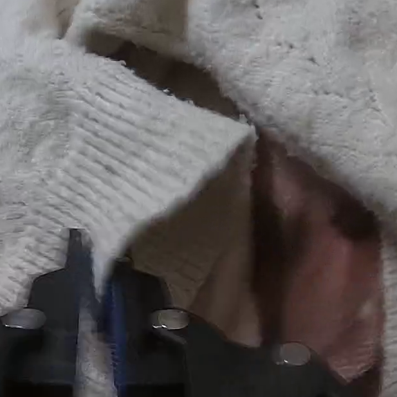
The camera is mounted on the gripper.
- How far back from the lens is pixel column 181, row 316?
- Around 8.6 cm.
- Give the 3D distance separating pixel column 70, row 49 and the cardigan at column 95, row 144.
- Around 4.7 cm.
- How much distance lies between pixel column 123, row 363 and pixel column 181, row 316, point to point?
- Around 1.8 cm.
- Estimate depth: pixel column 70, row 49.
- Around 14.0 cm.
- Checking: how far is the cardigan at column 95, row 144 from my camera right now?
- Around 12.3 cm.
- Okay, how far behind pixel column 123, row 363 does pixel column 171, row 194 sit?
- Around 3.5 cm.
